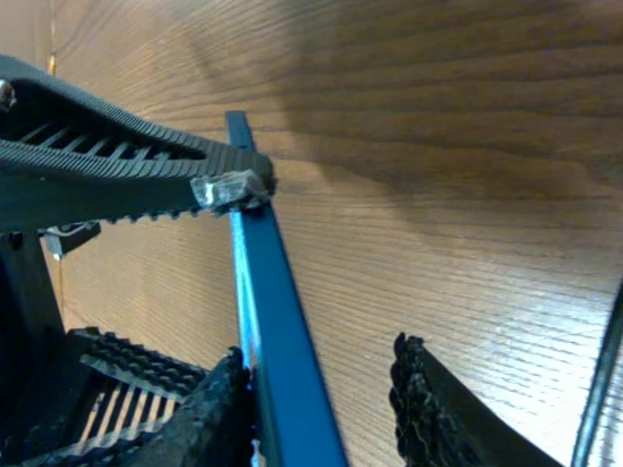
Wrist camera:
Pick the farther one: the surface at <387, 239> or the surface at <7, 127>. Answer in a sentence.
The farther one is the surface at <387, 239>.
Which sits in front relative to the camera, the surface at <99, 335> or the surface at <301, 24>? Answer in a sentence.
The surface at <99, 335> is closer to the camera.
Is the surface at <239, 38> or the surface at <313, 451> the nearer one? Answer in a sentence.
The surface at <313, 451> is the nearer one.
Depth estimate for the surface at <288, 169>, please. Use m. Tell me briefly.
0.258 m, roughly.
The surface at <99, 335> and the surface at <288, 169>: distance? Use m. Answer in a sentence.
I'd say 0.142 m.
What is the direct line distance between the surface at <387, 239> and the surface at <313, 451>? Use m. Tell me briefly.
0.151 m or so.
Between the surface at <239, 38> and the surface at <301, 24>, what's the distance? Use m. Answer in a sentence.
It's about 0.065 m.
